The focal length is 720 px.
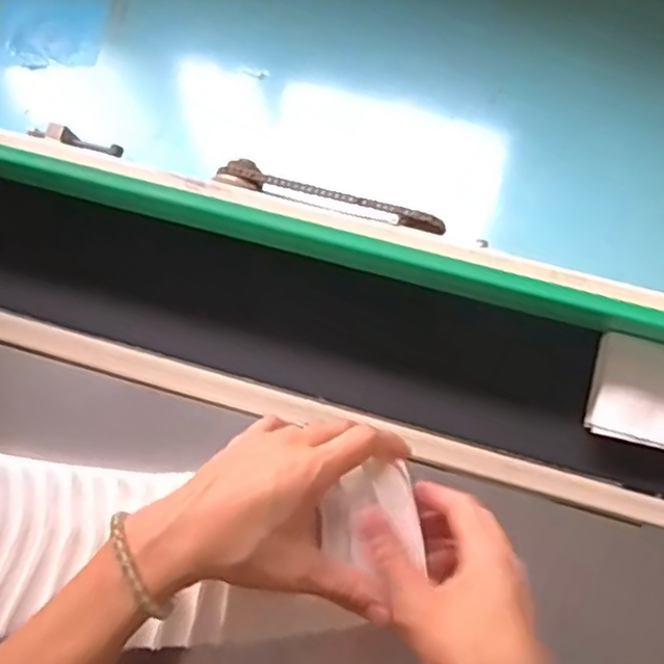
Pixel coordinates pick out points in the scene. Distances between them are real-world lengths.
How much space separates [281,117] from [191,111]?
0.27 meters

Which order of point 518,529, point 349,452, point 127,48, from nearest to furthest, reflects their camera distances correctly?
point 349,452 → point 518,529 → point 127,48

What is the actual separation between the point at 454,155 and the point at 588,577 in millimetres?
1835

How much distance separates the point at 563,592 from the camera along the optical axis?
1.798 ft

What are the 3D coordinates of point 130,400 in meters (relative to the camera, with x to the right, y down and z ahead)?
(-0.272, 0.089, 1.012)

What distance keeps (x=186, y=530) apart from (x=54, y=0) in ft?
5.46

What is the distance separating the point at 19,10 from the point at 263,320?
1.31m

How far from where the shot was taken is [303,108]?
2146 mm

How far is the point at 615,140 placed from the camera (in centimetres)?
193.6

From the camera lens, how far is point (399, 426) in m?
0.52

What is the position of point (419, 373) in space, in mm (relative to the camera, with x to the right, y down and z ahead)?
(97, 44, 797)

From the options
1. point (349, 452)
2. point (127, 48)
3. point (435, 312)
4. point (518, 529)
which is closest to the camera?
point (349, 452)

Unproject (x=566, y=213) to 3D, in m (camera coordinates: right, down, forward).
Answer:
(0.720, -0.365, 2.147)

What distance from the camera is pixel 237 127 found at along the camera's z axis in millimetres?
2123

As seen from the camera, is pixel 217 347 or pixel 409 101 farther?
pixel 409 101

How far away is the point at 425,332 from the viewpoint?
787mm

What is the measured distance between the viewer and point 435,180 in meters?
2.27

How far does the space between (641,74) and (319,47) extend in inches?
35.22

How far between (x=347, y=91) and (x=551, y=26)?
61.3 cm

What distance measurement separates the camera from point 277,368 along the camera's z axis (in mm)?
817

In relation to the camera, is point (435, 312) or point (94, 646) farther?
point (435, 312)

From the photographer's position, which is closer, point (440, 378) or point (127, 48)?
point (440, 378)

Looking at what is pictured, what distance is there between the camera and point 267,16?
1937 mm
